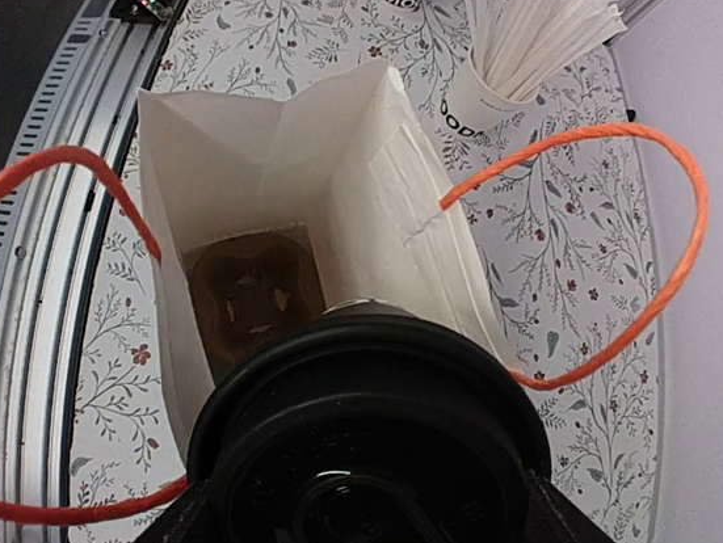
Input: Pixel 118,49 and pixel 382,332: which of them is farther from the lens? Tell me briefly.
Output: That would be pixel 118,49.
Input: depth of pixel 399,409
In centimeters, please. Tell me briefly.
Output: It's about 7.9 centimetres away.
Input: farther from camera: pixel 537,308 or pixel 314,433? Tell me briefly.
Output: Pixel 537,308 is farther.
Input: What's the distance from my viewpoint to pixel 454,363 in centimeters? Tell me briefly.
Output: 9.3 centimetres.
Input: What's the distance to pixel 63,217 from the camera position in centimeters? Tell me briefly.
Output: Roughly 36.6 centimetres from the viewpoint.
